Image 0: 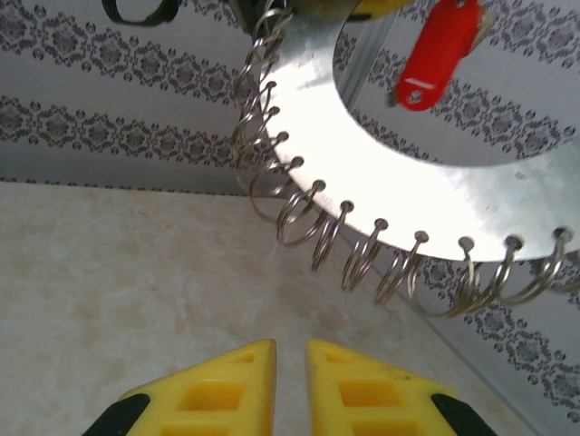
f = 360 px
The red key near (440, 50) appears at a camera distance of 14.6 centimetres.
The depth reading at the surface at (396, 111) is 73.5 centimetres.
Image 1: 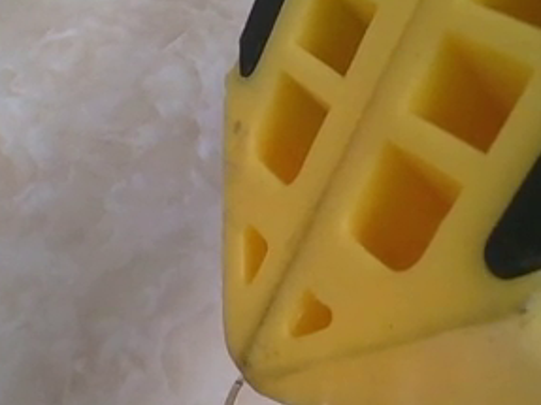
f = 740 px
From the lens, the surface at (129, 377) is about 26.8 centimetres away.
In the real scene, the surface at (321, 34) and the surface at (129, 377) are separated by 20.9 centimetres, point to point.
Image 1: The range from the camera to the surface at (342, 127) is 7.6 centimetres.
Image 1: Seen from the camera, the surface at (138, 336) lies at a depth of 28.1 centimetres.
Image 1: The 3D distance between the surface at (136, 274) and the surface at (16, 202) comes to 6.8 centimetres.
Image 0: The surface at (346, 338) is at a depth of 51.5 centimetres.
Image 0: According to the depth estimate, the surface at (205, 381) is 7.1 centimetres from the camera.
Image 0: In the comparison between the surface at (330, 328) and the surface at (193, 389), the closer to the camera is the surface at (193, 389).
